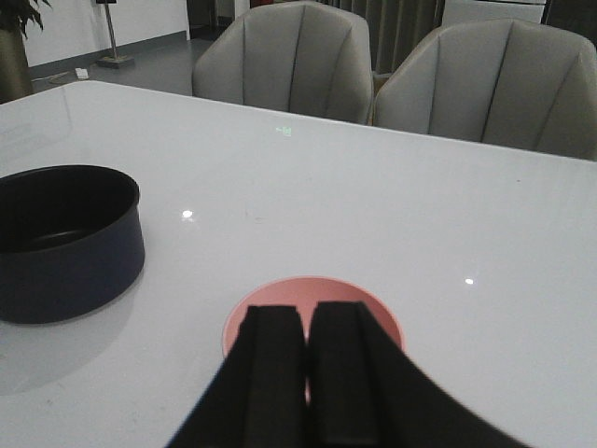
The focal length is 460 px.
Depth-wise, pixel column 503, row 74 exceeds pixel column 516, row 164 by 0.292 meters.
From the camera, pixel column 389, row 99 is more distant than pixel column 220, row 213 by 0.450 meters.
Weighing pixel column 171, row 179 against pixel column 394, row 311 for camera distance, the nearer is pixel column 394, row 311.
Pixel column 476, row 37 has a depth from the camera of 1.051 meters.
The real-world distance between pixel column 220, row 213 and pixel column 394, row 311 is approximately 0.266 meters.
Pixel column 503, row 74 and pixel column 476, row 37 are 0.103 meters apart.
Measured in 3D, the distance from pixel column 516, row 164 to pixel column 389, row 99 is 0.380 meters.
